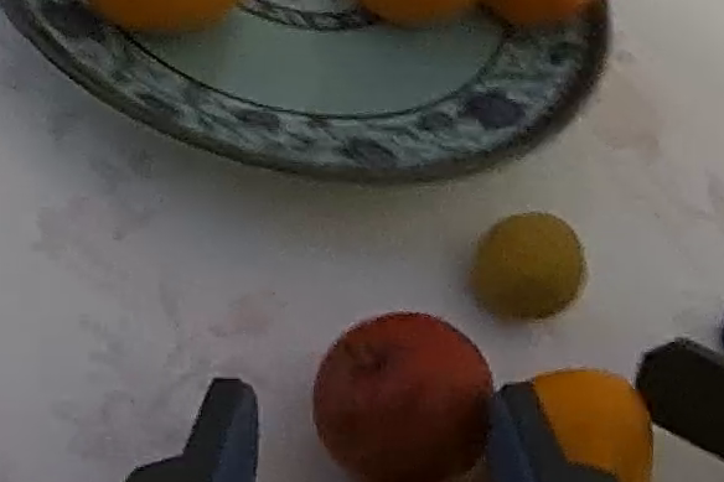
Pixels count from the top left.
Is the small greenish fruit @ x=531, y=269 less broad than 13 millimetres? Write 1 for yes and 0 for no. 0
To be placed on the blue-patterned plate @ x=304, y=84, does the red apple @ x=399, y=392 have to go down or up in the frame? up
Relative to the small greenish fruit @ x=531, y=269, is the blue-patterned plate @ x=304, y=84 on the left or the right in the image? left
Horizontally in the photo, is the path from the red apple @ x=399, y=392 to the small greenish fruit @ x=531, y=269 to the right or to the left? right
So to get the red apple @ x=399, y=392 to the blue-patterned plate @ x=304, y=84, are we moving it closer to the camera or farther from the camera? farther
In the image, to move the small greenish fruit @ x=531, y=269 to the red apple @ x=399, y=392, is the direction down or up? down
